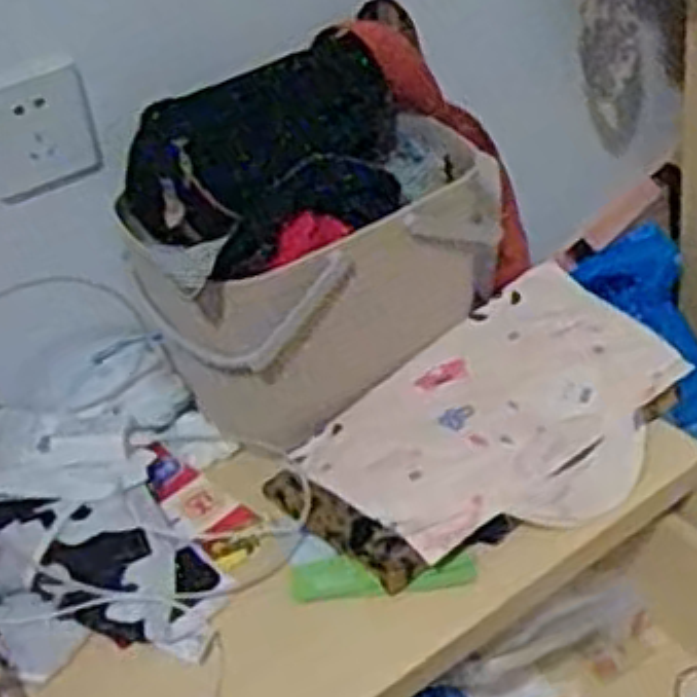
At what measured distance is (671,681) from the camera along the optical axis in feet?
3.158

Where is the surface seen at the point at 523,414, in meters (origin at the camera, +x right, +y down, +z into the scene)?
(0.131, 0.049, 0.919)

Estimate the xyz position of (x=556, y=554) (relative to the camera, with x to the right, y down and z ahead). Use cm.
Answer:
(14.6, 14.5, 86.5)

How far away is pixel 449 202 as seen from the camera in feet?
3.021

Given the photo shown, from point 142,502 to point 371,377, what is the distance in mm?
208

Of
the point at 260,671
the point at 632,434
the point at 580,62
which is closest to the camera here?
the point at 260,671

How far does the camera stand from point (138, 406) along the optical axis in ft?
3.356

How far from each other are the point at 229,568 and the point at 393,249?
0.259 meters

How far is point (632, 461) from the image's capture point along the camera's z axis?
89.4 cm

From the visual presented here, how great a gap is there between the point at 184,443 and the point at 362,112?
0.299m

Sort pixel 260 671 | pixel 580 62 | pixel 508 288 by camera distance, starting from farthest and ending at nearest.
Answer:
pixel 580 62
pixel 508 288
pixel 260 671

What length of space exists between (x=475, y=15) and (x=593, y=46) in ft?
0.396

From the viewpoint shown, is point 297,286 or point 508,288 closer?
point 297,286

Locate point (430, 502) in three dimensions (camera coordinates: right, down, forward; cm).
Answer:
(5.8, 10.8, 86.6)

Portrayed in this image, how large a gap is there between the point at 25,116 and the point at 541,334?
0.428 meters

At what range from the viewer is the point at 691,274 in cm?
130.2

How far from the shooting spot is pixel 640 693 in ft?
3.133

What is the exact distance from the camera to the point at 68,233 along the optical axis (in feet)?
3.207

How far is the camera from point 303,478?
3.030 ft

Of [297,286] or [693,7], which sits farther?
[693,7]

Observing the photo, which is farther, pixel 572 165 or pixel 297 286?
pixel 572 165

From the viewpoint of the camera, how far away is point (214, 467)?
0.970 meters

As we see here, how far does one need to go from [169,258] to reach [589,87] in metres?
0.552
